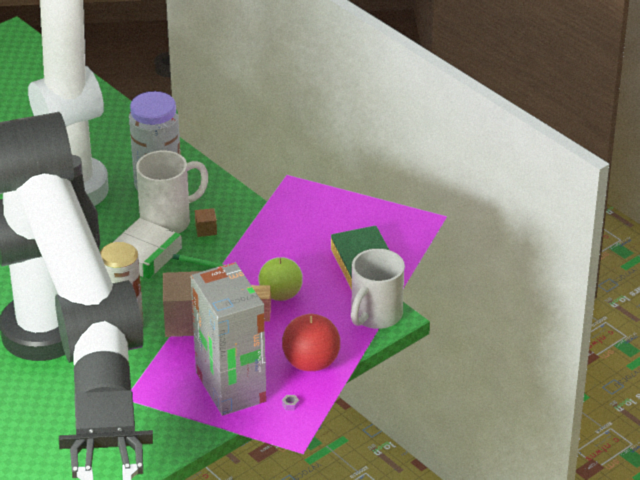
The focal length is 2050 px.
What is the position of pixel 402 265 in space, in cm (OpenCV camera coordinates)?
(11.3, 3.5, 280.8)

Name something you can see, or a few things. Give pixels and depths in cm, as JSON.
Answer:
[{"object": "box", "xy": [151, 245], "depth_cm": 293.6}]

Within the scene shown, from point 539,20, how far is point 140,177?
3.579 ft

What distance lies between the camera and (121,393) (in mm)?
2492

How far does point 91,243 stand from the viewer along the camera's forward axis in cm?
255.7

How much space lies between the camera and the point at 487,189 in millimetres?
3164

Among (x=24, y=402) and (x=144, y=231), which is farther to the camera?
(x=144, y=231)

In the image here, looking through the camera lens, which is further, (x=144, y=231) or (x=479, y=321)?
(x=479, y=321)

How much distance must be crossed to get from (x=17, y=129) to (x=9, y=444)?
430 millimetres

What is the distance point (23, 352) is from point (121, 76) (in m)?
1.433

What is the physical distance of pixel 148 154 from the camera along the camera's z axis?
2.978 meters

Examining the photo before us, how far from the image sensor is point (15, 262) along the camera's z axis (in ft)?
8.836

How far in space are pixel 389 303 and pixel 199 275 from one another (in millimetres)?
298

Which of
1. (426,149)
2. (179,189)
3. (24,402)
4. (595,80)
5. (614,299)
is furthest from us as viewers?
(614,299)

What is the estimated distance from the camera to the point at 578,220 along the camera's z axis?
9.909ft

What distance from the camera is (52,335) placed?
2.775m

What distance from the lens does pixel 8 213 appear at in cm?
263.3

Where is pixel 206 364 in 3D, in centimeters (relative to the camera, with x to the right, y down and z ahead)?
(-14.9, 16.4, 270.3)
